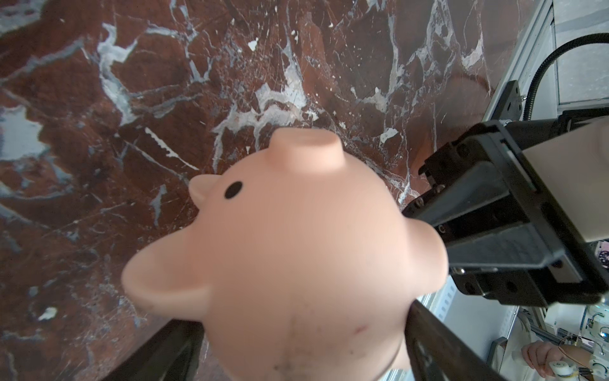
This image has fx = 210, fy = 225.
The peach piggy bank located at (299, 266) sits 1.7 in from the gripper's fingertips.
